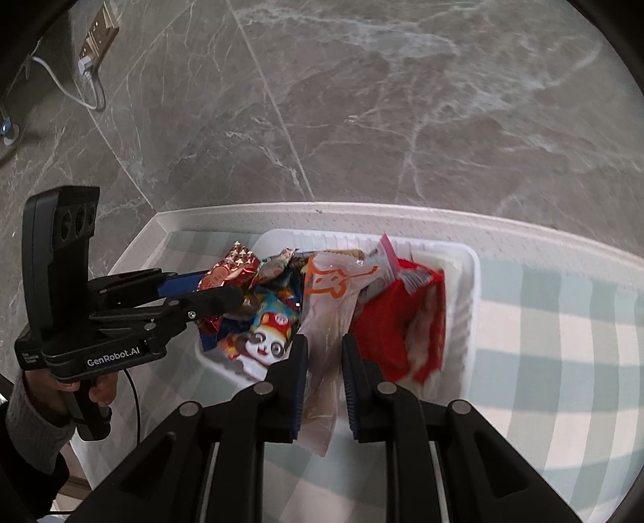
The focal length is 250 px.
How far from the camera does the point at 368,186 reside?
246mm

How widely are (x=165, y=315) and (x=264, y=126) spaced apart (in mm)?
217

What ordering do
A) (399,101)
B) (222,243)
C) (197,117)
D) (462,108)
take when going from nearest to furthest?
(462,108) < (399,101) < (197,117) < (222,243)

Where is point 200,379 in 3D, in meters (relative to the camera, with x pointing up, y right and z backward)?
(-0.124, -0.147, -0.251)

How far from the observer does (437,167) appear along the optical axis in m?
0.193

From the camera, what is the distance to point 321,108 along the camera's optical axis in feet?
0.622

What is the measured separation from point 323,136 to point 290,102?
4.8cm

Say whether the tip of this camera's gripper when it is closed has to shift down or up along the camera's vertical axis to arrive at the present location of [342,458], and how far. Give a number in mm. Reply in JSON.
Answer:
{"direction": "down", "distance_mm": 117}

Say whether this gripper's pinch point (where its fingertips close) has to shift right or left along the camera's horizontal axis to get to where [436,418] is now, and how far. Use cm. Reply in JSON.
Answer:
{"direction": "right", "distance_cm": 3.5}

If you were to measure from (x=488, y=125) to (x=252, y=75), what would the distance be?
220 millimetres

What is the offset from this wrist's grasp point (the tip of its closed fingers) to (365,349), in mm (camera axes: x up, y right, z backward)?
(-22, 33, -61)

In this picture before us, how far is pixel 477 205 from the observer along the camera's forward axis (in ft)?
0.662

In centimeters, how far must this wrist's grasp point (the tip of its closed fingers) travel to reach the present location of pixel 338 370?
1.6

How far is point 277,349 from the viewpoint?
19.7 centimetres

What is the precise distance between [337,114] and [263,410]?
0.229 m

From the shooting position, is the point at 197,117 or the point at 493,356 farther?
the point at 197,117

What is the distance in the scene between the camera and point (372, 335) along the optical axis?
188 millimetres

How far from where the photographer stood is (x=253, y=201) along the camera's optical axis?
341 millimetres

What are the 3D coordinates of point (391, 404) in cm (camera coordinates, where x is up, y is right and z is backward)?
(-4.1, 2.2, -6.9)

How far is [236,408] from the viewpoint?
6.3 cm

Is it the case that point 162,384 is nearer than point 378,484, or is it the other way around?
point 378,484

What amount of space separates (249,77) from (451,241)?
0.269 m

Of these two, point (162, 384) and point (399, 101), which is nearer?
point (399, 101)

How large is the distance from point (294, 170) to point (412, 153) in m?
0.135

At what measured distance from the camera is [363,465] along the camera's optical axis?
0.157 metres

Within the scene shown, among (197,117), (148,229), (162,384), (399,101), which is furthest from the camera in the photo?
(148,229)

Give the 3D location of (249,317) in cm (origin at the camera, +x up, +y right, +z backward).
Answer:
(-3.9, -7.0, -22.8)
